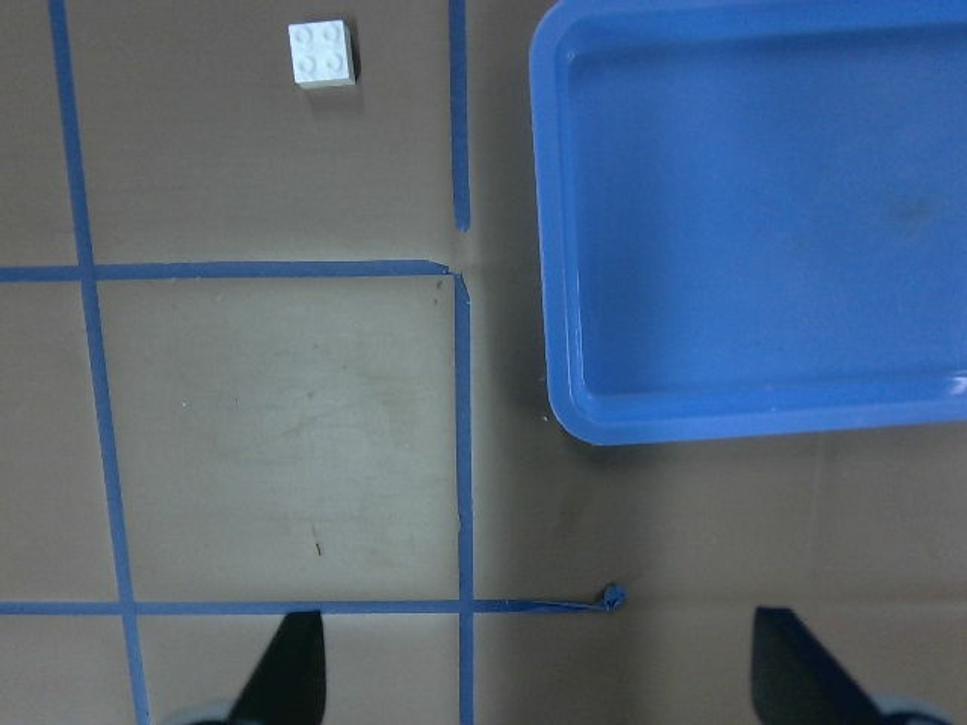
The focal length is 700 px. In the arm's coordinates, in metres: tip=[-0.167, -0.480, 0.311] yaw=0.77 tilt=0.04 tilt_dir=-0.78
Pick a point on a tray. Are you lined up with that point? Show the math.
Tray: pixel (753, 165)
Going straight down, the gripper lands at: (508, 380)
Gap right in the image: about 0.154 m
Gap up in the image: about 0.134 m
Image right, in the arm's axes = (cos(yaw), sin(yaw)) = (cos(0.77), sin(0.77)) = (0.718, 0.696)
Image up, in the arm's axes = (-sin(yaw), cos(yaw)) = (-0.696, 0.718)
Move = gap right * image right + gap up * image up = 0.154 * (0.718, 0.696) + 0.134 * (-0.696, 0.718) = (0.017, 0.203) m
New position = tip + move = (-0.167, -0.480) + (0.017, 0.203) = (-0.150, -0.277) m
Distance to move = sqrt(0.017^2 + 0.203^2) = 0.204 m
Lined up (within 0.02 m)? 0.204 >= 0.02, so no
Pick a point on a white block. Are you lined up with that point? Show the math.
White block: pixel (321, 44)
Going straight down, the gripper lands at: (508, 380)
Gap right in the image: about -0.107 m
Gap up in the image: about 0.208 m
Image right, in the arm's axes = (cos(yaw), sin(yaw)) = (cos(0.77), sin(0.77)) = (0.718, 0.696)
Image up, in the arm's axes = (-sin(yaw), cos(yaw)) = (-0.696, 0.718)
Move = gap right * image right + gap up * image up = -0.107 * (0.718, 0.696) + 0.208 * (-0.696, 0.718) = (-0.222, 0.075) m
New position = tip + move = (-0.167, -0.480) + (-0.222, 0.075) = (-0.389, -0.405) m
Distance to move = sqrt((-0.222)^2 + 0.075^2) = 0.234 m
Lined up (within 0.02 m)? 0.234 >= 0.02, so no
